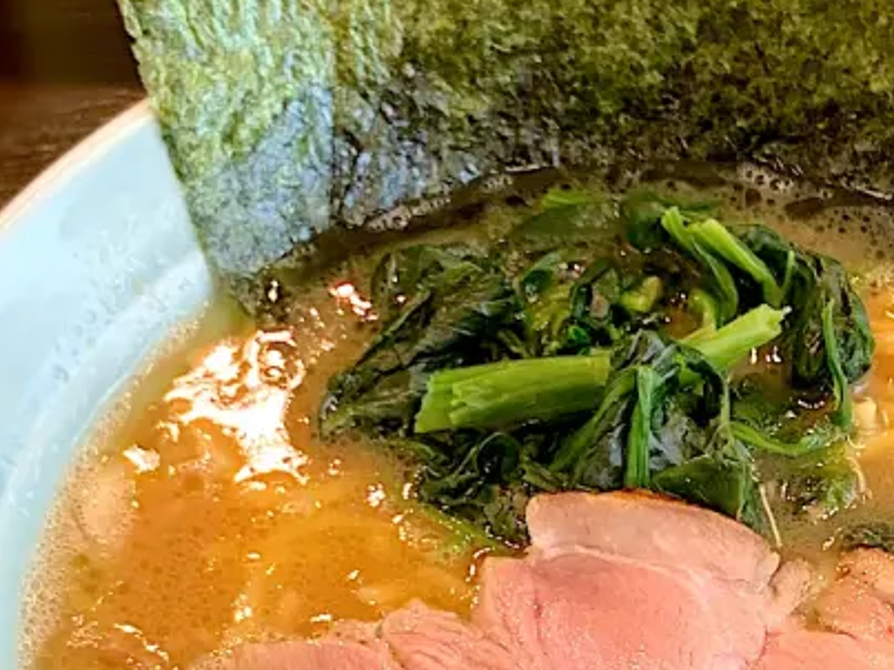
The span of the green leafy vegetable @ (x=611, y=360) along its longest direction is 7.8 centimeters.
